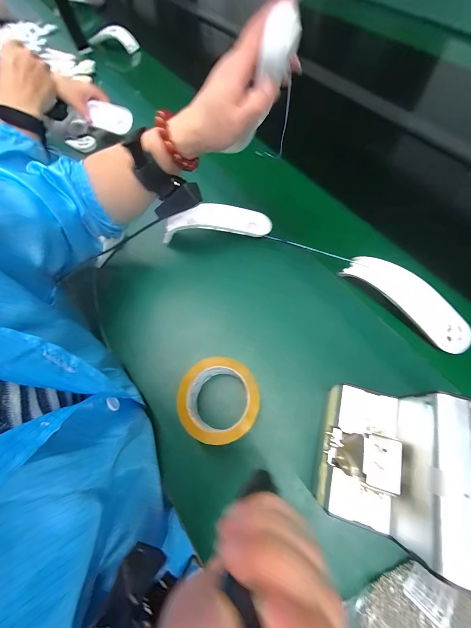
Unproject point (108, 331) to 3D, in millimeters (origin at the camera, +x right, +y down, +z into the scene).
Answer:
(-218, 29, 421)

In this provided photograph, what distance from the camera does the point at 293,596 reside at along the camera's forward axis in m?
0.097

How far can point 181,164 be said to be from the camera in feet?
1.011

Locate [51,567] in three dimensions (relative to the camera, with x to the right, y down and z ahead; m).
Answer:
(-0.129, 0.178, 0.174)

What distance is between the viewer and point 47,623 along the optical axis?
0.522ft

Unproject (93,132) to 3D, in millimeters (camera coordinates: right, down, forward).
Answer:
(-353, -450, 611)

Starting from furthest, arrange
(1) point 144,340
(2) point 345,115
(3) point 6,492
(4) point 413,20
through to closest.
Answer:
(4) point 413,20, (2) point 345,115, (1) point 144,340, (3) point 6,492

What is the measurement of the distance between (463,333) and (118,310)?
538mm

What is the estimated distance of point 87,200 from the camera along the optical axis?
327 millimetres

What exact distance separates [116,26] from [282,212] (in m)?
0.905

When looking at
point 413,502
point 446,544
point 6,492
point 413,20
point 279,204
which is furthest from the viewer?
point 413,20

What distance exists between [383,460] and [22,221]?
44.0 cm

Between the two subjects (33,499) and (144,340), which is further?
(144,340)

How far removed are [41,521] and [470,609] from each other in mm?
389

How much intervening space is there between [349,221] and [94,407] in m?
0.529

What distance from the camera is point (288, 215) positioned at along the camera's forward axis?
1.814 feet

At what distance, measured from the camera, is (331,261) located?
41.6 cm

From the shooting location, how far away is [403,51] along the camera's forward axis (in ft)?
2.505

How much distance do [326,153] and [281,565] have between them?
3.127ft

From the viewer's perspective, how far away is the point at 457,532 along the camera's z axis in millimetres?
186

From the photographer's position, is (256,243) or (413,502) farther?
(256,243)

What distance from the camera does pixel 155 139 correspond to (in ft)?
0.953

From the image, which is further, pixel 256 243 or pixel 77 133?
pixel 77 133
